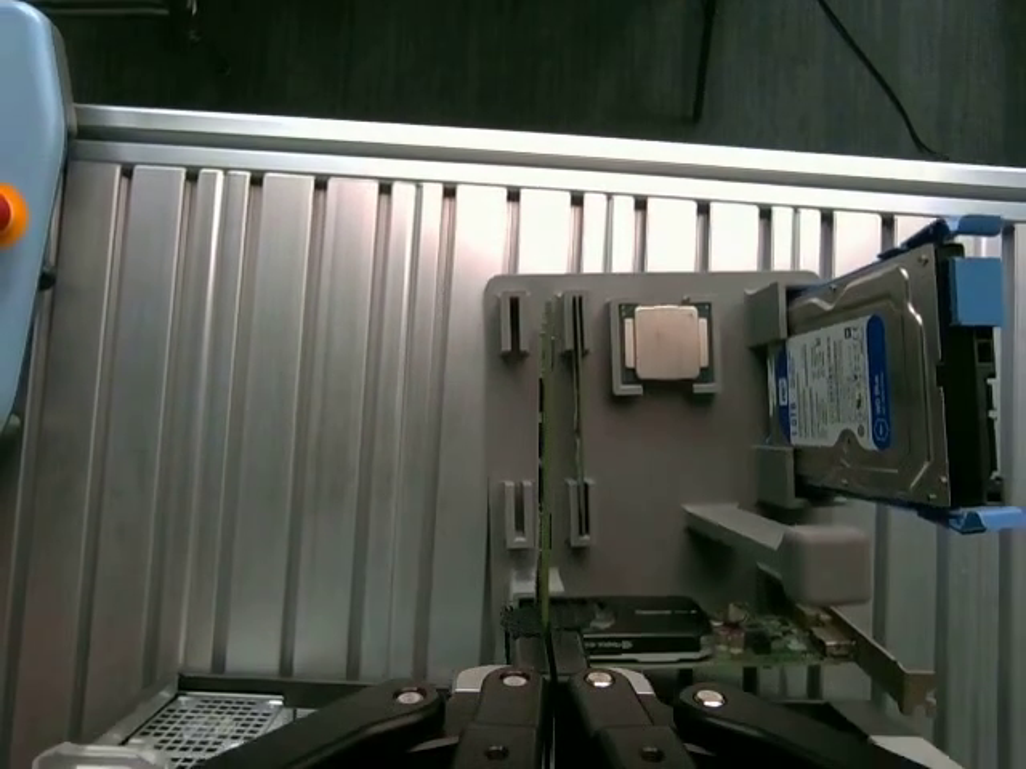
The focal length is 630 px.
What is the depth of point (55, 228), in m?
0.377
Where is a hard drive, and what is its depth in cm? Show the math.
Pixel: (882, 393)
Opposite edges: (877, 263), (887, 501)
Size in pixels = √((887 - 877)² + (501 - 263)²) = 238 px
Physical size ≈ 10.3 cm
Distance from the camera = focal length × physical size / size in pixels = 630 × 10.3 / 238 = 27.3 cm
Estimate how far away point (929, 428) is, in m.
0.242
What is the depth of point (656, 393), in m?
0.380
